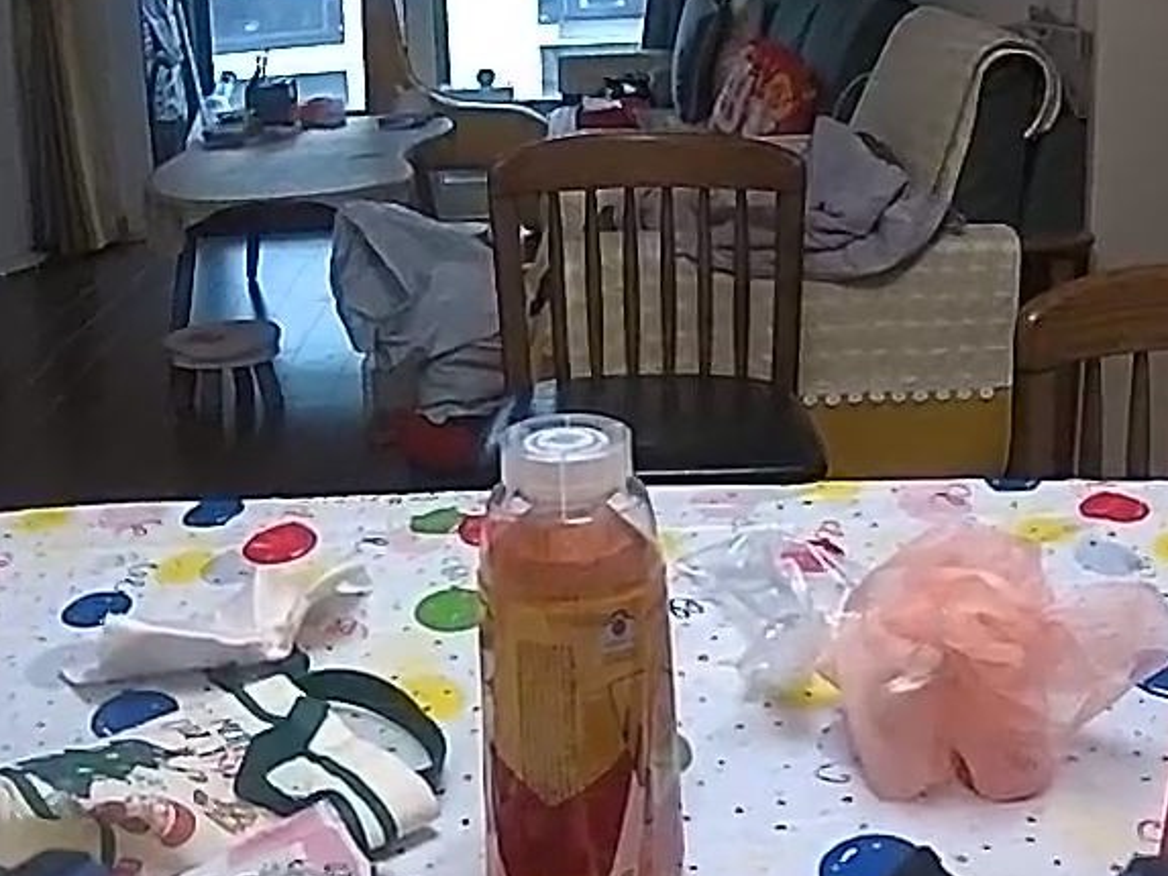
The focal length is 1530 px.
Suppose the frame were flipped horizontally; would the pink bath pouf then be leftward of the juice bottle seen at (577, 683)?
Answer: yes
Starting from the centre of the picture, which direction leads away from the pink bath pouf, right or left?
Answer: left
